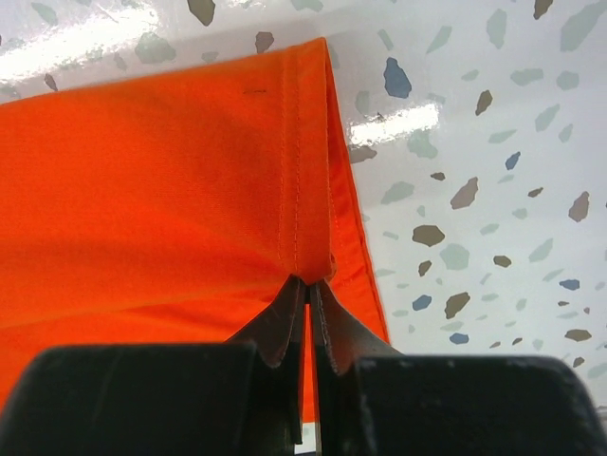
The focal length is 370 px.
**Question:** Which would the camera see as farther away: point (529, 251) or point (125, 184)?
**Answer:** point (529, 251)

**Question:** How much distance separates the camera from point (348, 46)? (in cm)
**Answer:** 18.4 centimeters

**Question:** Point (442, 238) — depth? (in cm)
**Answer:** 24.3 centimeters

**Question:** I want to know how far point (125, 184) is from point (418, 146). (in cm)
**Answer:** 16.0 centimeters

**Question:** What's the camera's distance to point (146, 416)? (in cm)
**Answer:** 3.0 centimeters

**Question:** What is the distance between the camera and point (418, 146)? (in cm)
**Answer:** 21.1 centimeters

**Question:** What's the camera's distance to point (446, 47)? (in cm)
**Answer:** 18.5 centimeters

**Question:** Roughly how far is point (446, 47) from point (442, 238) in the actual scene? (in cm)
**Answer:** 11.4 centimeters

